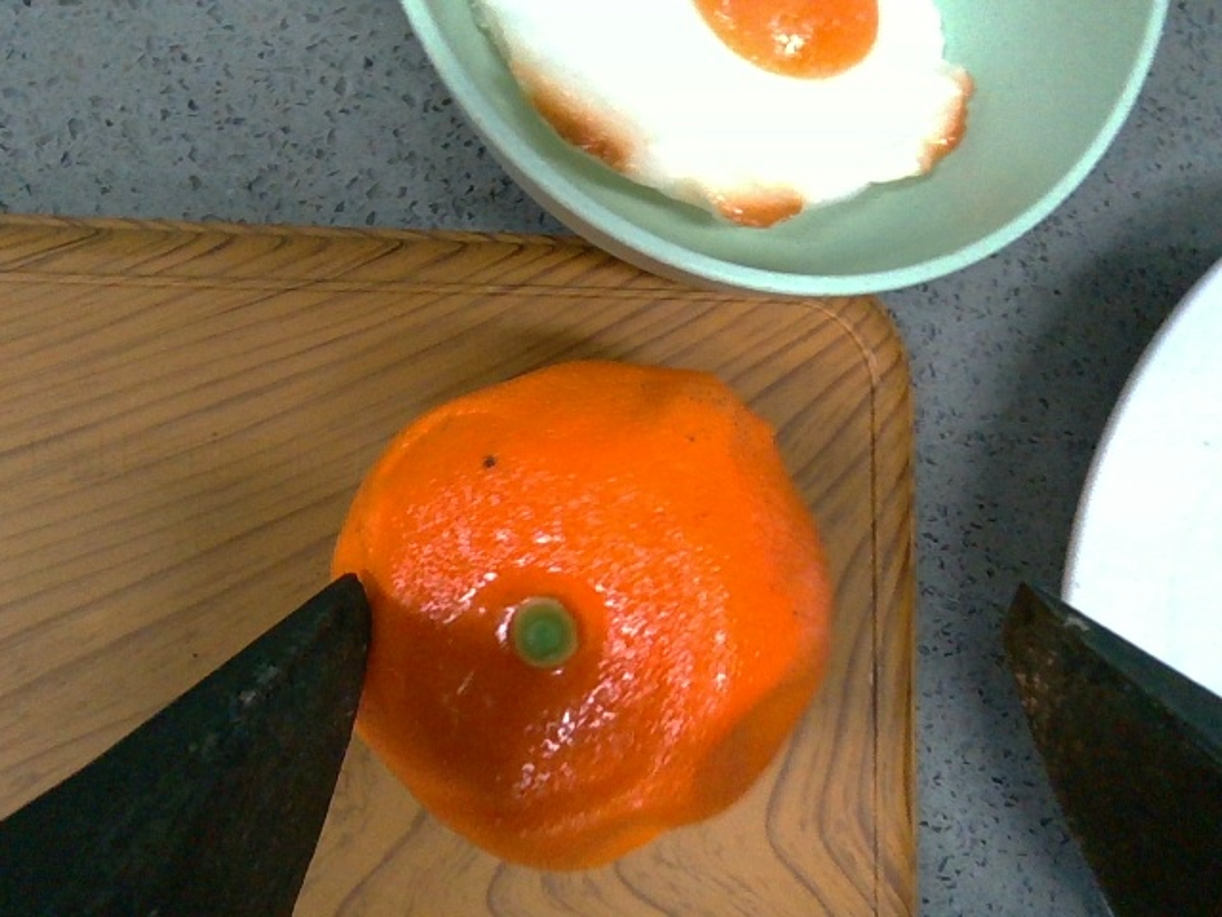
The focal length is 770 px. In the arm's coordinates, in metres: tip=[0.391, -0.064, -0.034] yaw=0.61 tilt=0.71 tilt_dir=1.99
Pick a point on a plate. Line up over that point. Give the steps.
Plate: at (1142, 572)
Spot straight below the gripper: (686, 607)
Offset right in the image ≈ 0.109 m
Offset up in the image ≈ 0.009 m
Image right, in the arm's axes = (cos(yaw), sin(yaw)) = (cos(0.61), sin(0.61)) = (0.820, 0.573)
Image up, in the arm's axes = (-sin(yaw), cos(yaw)) = (-0.573, 0.820)
Move = offset right × image right + offset up × image up = 0.109 × (0.820, 0.573) + 0.009 × (-0.573, 0.820) = (0.084, 0.070) m
New position = tip + move = (0.391, -0.064) + (0.084, 0.070) = (0.475, 0.006) m
Distance to move = √(0.084² + 0.070²) = 0.109 m
Lined up before moving (within 0.02 m)? 0.109 ≥ 0.02, so no
